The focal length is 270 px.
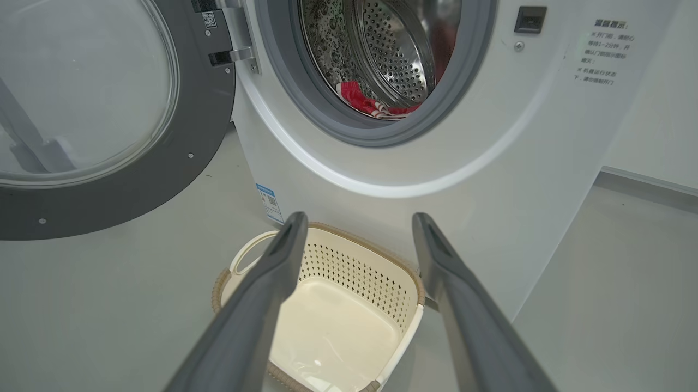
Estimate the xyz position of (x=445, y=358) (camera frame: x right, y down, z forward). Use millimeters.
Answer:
(161, 241, 441)

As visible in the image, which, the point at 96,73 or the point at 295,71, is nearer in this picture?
the point at 96,73

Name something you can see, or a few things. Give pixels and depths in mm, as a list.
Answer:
- perforated steel drum (398, 60): 654 mm

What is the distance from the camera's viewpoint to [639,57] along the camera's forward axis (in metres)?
0.187

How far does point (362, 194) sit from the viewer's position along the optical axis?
0.428 metres

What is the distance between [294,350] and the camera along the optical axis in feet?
1.497

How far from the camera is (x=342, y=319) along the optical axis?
1.639 feet

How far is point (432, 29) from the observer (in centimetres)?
57.2

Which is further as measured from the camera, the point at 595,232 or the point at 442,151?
the point at 595,232

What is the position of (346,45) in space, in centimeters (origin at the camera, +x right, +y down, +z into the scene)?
(-0.7, -41.1, 65.8)

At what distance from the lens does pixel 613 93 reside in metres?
0.207

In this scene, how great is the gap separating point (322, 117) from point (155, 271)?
1.751ft

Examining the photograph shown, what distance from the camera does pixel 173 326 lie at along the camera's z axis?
505 mm

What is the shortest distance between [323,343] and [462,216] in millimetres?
315

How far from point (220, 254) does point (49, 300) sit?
14.46 inches

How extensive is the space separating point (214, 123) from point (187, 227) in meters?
0.431

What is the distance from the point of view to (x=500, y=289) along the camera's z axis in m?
0.387
